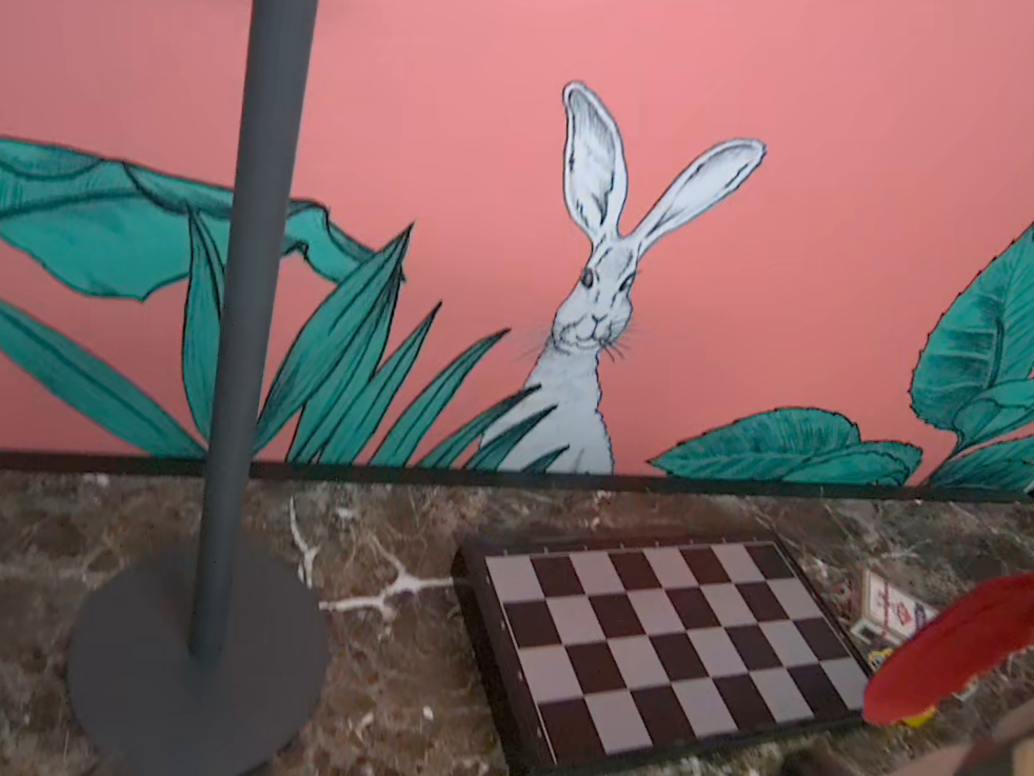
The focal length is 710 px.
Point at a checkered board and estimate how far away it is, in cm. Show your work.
Pixel: (655, 651)
Endpoints: (647, 540), (685, 753)
Size in pixels = √((685 − 647)² + (753 − 540)²) = 216 px
Real size ≈ 14.3 cm
Depth = focal length × real size / size in pixels = 710 × 14.3 / 216 = 47.0 cm
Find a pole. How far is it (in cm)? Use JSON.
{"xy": [255, 191], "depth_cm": 23.9}
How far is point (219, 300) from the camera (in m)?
0.467
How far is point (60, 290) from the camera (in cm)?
43.8
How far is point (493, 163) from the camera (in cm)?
45.8
